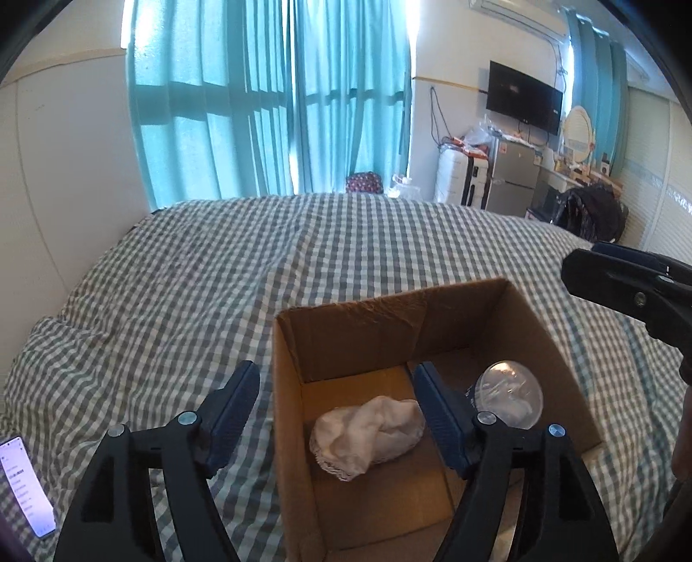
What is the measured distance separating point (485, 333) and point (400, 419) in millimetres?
134

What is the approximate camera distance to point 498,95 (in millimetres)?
1258

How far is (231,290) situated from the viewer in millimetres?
345

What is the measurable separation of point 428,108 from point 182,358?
212.9 centimetres

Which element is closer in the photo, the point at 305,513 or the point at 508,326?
the point at 305,513

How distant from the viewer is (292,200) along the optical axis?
54.1 centimetres

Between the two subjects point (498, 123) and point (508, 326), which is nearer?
point (508, 326)

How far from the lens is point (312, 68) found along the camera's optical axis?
4.816 feet

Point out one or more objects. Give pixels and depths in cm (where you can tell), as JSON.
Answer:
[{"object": "small fridge", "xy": [510, 177], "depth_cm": 140.6}, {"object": "open cardboard box", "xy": [359, 333], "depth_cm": 21.8}, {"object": "suitcase", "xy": [459, 177], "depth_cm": 148.1}, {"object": "cream lace-edged cloth", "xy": [368, 432]}, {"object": "grey-and-white checked bed", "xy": [216, 281], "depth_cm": 36.6}, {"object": "wall TV", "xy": [526, 97]}]

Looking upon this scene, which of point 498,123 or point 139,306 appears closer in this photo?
point 139,306

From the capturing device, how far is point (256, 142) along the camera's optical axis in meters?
1.171

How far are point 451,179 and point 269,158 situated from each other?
116.8 cm

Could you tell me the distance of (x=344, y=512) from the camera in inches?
6.57

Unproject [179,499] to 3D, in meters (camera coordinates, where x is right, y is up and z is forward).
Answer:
(-0.036, -0.047, 0.040)

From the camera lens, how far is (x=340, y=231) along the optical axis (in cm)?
43.5

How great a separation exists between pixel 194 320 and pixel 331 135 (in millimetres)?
2034

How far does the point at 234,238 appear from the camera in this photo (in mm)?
444

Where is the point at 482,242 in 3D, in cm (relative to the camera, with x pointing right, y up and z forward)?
(25.8, 9.4, 41.1)
